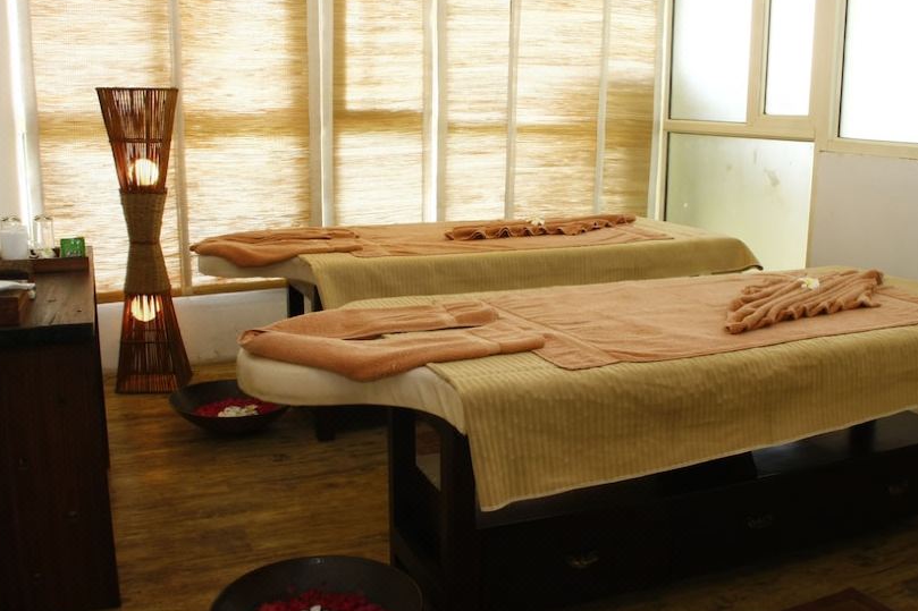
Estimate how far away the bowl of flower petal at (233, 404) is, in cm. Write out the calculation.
Edge pixels: (169, 397), (284, 411)
Physical span ~ 38.0 cm
Span in pixels = sqrt((284 - 169)**2 + (411 - 397)**2) = 116 px
Focal length ~ 980 px
Depth = focal length * physical span / span in pixels = 980 * 38.0 / 116 = 321.0 cm
